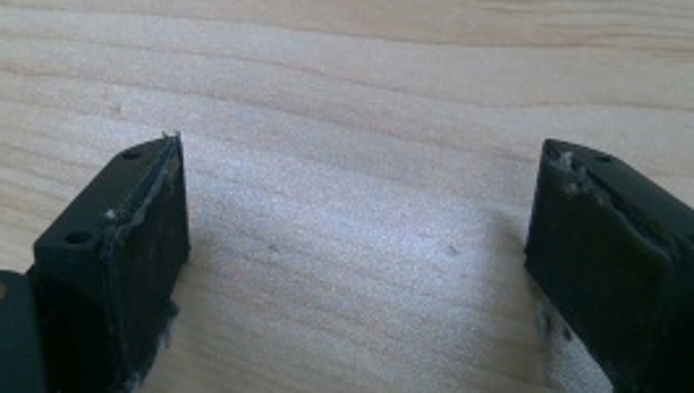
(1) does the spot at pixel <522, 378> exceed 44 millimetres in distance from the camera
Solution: yep
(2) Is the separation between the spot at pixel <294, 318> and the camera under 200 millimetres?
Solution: yep
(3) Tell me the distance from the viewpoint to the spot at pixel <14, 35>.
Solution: 122 millimetres
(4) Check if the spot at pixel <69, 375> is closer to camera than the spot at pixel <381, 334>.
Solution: yep
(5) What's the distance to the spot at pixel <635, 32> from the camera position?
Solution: 132 millimetres
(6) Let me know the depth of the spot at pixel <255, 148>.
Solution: 114 millimetres
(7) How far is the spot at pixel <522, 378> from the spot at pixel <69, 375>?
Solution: 70 millimetres
